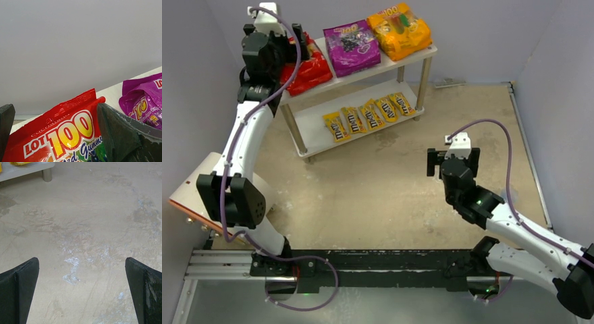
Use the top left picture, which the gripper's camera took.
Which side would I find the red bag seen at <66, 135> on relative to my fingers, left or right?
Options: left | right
right
